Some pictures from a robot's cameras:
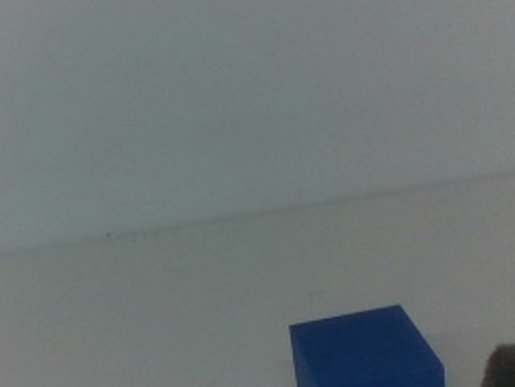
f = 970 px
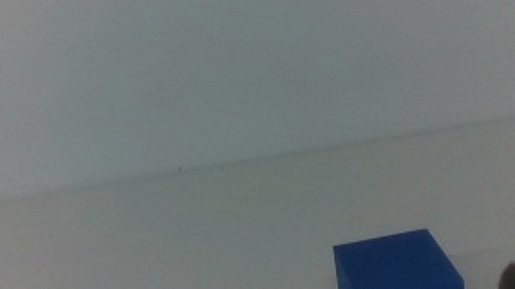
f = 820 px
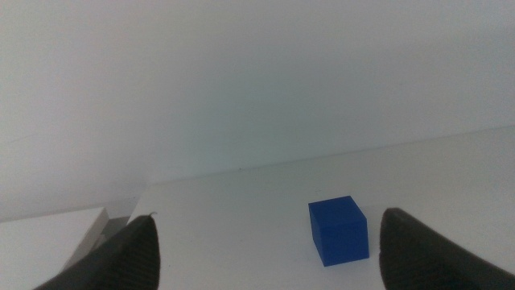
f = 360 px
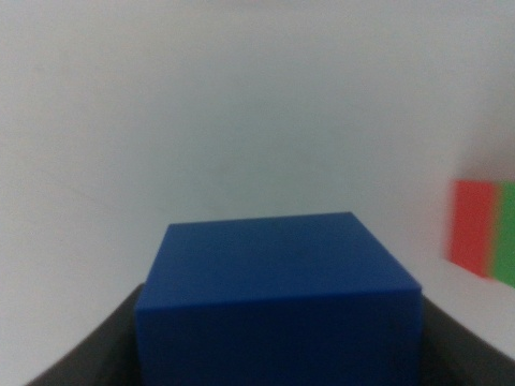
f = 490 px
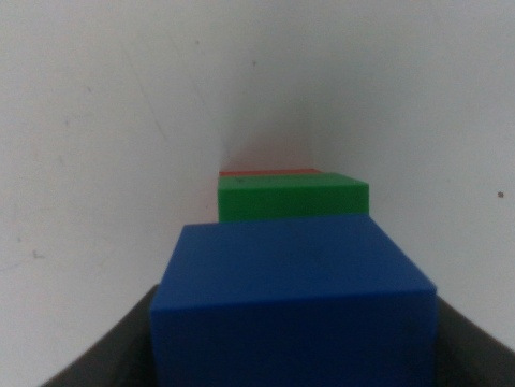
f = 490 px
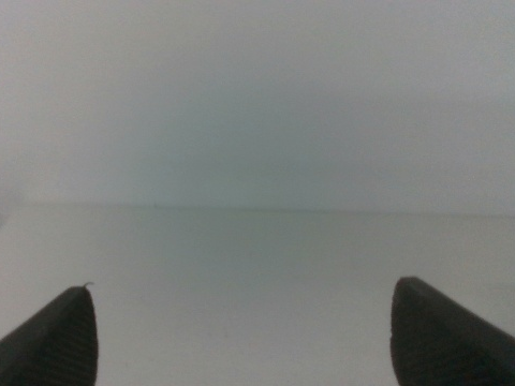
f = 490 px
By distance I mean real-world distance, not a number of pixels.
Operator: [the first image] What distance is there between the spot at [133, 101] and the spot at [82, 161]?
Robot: As the crow flies, the spot at [133, 101] to the spot at [82, 161] is 53 millimeters.
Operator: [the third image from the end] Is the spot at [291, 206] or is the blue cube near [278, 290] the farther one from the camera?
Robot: Of the two, the spot at [291, 206] and the blue cube near [278, 290], the farther is the spot at [291, 206].
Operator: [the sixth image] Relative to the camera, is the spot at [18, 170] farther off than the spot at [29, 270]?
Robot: yes
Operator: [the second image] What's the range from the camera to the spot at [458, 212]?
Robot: The estimated depth of the spot at [458, 212] from the camera is 538 millimeters.
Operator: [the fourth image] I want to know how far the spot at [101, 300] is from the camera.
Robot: The distance from the camera to the spot at [101, 300] is 294 millimeters.
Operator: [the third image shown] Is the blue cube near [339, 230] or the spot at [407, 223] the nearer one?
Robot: The nearer to the camera, of the blue cube near [339, 230] and the spot at [407, 223], is the spot at [407, 223].
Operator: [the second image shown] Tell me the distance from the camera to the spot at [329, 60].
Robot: Looking through the camera, the spot at [329, 60] is about 626 millimeters away.
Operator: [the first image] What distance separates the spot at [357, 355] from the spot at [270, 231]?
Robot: Straight-line distance, the spot at [357, 355] to the spot at [270, 231]: 237 millimeters.
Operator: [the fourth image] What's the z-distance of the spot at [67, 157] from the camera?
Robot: Along the camera's viewing axis, the spot at [67, 157] is 283 millimeters out.
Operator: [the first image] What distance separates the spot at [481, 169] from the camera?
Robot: The spot at [481, 169] sits 665 millimeters from the camera.
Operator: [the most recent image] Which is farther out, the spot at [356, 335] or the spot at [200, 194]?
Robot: Between the spot at [356, 335] and the spot at [200, 194], the greater distance from the camera belongs to the spot at [200, 194].
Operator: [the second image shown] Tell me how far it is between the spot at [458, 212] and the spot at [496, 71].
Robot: From the spot at [458, 212] to the spot at [496, 71] it is 153 millimeters.
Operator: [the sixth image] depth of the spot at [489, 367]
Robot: The image puts the spot at [489, 367] at a depth of 80 millimeters.
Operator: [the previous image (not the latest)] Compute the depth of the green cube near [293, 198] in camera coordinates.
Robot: Relative to the camera, the green cube near [293, 198] sits at a depth of 158 millimeters.
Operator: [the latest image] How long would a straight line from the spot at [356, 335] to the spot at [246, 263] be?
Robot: The actual distance between the spot at [356, 335] and the spot at [246, 263] is close to 147 millimeters.
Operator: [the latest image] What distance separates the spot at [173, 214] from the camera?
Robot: The camera sees the spot at [173, 214] at a depth of 632 millimeters.
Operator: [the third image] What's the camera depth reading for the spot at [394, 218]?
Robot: The distance between the lens and the spot at [394, 218] is 107 millimeters.
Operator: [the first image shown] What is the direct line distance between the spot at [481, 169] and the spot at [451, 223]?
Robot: The spot at [451, 223] lies at a distance from the spot at [481, 169] of about 71 millimeters.
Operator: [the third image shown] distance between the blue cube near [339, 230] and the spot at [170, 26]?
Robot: From the blue cube near [339, 230] to the spot at [170, 26] it is 393 millimeters.
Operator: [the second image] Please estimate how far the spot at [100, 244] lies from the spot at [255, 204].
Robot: Between the spot at [100, 244] and the spot at [255, 204], the distance is 113 millimeters.
